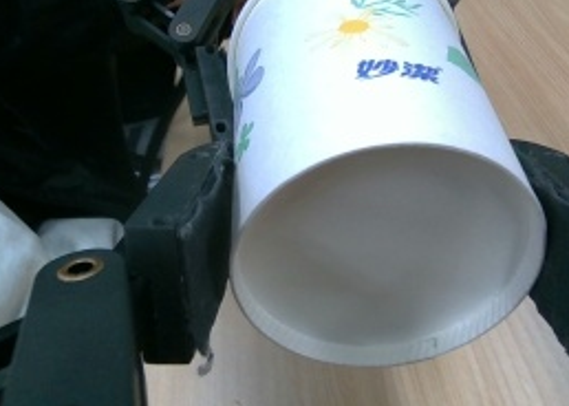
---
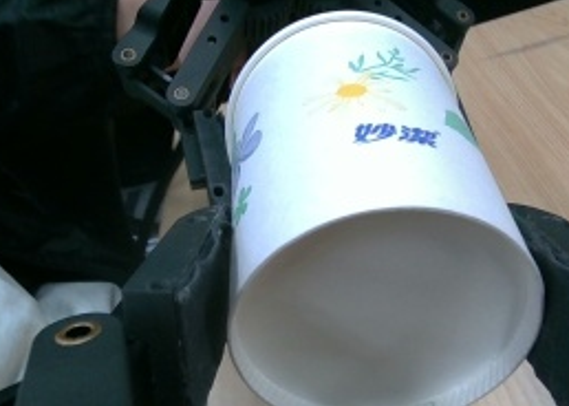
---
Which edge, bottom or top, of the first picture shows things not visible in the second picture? bottom
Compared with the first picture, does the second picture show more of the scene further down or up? up
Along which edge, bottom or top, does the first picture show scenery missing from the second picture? bottom
